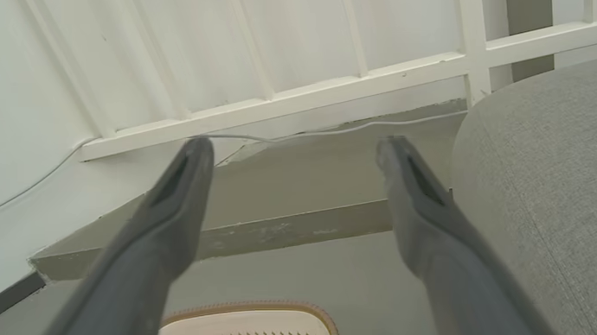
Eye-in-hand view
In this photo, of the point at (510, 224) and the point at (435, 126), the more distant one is the point at (435, 126).
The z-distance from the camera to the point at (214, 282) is eighty-one centimetres.
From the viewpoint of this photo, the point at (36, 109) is eighty-five centimetres away.
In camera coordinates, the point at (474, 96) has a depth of seventy-seven centimetres.
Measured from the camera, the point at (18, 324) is eighty-eight centimetres away.
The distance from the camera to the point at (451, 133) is eighty-six centimetres.
